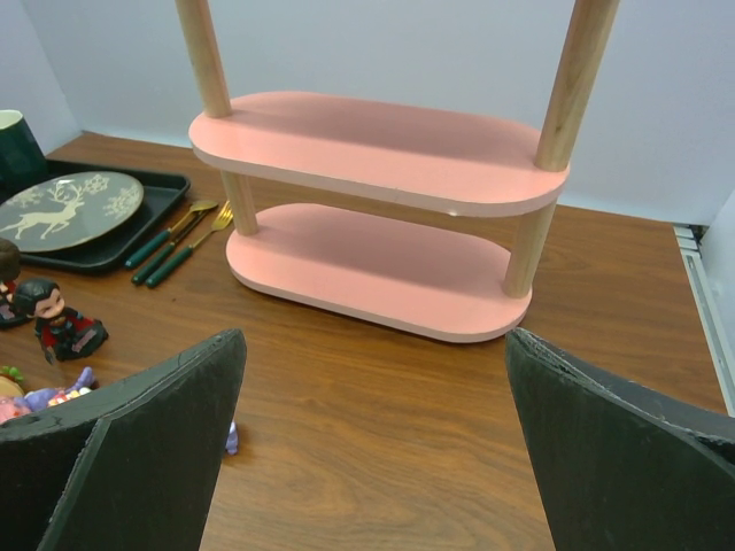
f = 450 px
Q: Between point <387, 56> and point <465, 115>, how far is it? In centimeters, please. Tell me briefly.
A: The distance is about 24.5 cm.
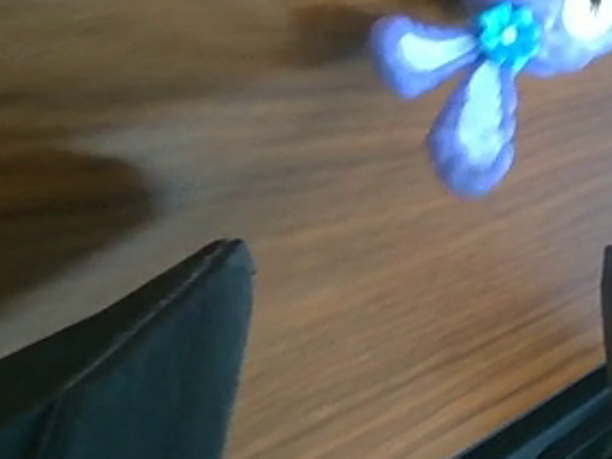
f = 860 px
Q: Between point <36, 280> and point <123, 20>, how far is it? In centimeters, please. Tell me briefly.
A: The distance is about 4.6 cm.
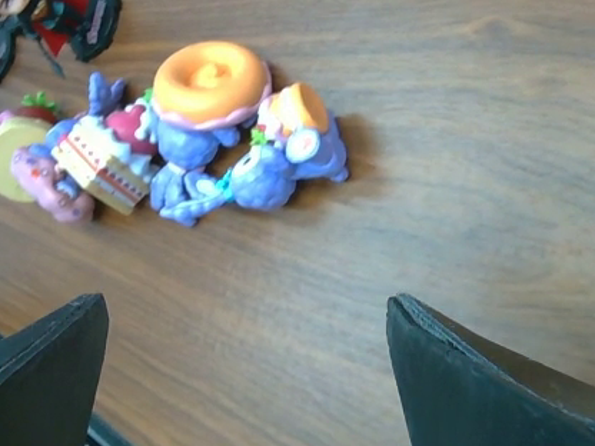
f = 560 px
Q: Between point <40, 438> and point <160, 393>, how far is it? In centimeters, please. Tell me briefly.
A: The distance is about 22.5 cm.
